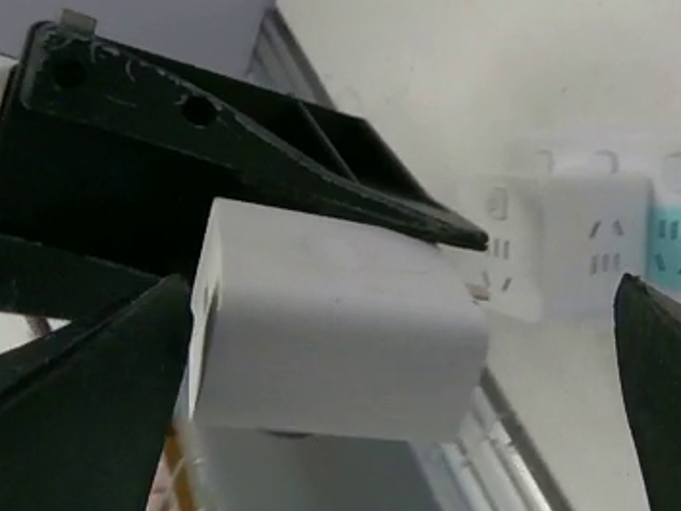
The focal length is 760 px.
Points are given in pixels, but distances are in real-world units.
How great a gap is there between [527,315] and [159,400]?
0.19m

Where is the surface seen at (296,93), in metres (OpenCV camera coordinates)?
(-0.041, -0.155, 0.724)

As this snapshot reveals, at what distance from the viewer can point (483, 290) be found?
32.6 centimetres

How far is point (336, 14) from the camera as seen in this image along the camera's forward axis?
0.65 m

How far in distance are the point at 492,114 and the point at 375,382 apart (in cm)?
32.2

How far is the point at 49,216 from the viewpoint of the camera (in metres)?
0.21

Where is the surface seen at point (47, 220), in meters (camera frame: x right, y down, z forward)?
(-0.078, -0.010, 0.211)

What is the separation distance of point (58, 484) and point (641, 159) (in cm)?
27.9

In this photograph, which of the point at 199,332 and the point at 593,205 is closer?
the point at 199,332

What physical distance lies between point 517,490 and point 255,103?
304 millimetres

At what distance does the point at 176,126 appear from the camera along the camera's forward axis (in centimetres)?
19.8

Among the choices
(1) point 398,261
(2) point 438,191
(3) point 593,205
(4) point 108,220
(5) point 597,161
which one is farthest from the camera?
(2) point 438,191

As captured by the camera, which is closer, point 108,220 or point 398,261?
point 398,261

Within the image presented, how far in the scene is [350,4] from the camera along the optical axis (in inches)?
24.61

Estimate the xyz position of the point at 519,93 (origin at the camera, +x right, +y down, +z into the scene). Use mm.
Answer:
(106, -95, 433)

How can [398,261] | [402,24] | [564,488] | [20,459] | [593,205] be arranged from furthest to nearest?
[402,24] → [564,488] → [593,205] → [398,261] → [20,459]

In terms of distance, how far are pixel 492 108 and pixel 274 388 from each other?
0.33m

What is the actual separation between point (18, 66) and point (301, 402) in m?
0.12

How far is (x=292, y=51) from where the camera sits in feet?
2.40

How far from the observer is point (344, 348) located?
163 mm

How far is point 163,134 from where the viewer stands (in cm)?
19.9

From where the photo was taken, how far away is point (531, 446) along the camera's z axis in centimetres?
43.5

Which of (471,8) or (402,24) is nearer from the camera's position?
(471,8)
